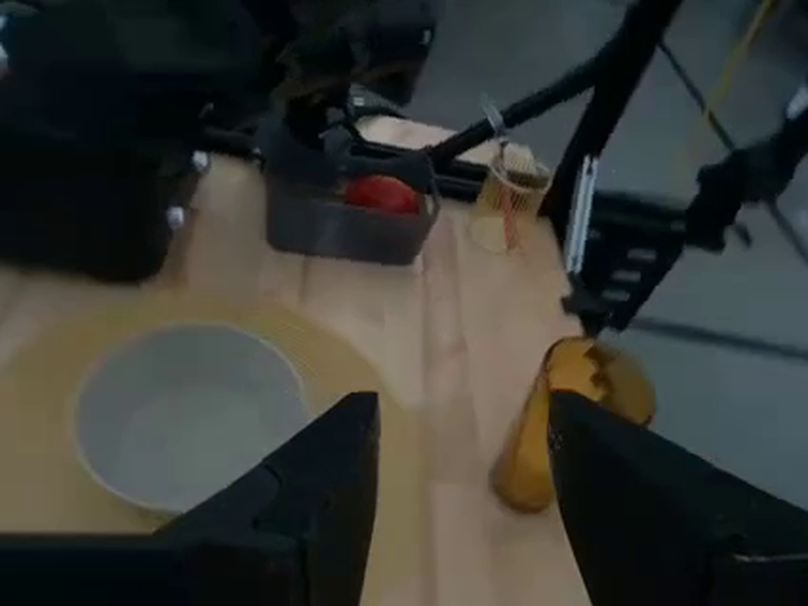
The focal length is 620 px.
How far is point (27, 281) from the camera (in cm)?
58.7
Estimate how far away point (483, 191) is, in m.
0.822
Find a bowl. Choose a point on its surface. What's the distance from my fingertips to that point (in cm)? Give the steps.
Where the fingertips would meet: at (473, 421), depth ≈ 11.0 cm
Bowl: at (193, 397), depth ≈ 53.0 cm
Forward = object depth - fingertip depth = 53.0 - 11.0 = 42.0 cm
Right of the fingertips ≈ -20.2 cm
Down from the fingertips ≈ 5.3 cm
Straight-line distance = √(forward² + right² + down²) = √(42.0² + (-20.2)² + 5.3²) = 46.9 cm
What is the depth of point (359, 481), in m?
0.085
